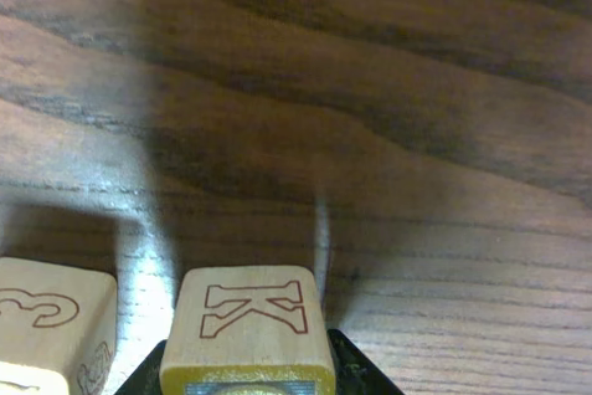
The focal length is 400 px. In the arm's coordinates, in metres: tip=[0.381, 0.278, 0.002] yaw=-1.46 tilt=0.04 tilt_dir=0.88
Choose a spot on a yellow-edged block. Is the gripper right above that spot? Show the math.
Yellow-edged block: at (248, 372)
Where the gripper would land: (239, 369)
Error right in the image ~ 0.003 m
Error up in the image ~ 0.018 m
Image right, in the arm's axes = (cos(yaw), sin(yaw)) = (cos(-1.46), sin(-1.46)) = (0.111, -0.994)
Image up, in the arm's axes = (-sin(yaw), cos(yaw)) = (0.994, 0.111)
Move = error right * image right + error up * image up = 0.003 * (0.111, -0.994) + 0.018 * (0.994, 0.111) = (0.018, -0.001) m
Goal = tip + move = (0.381, 0.278) + (0.018, -0.001) = (0.399, 0.277) m
Length of the move = sqrt(0.018**2 + (-0.001)**2) = 0.018 m
Lined up (within 0.02 m)? 0.018 < 0.02, so yes
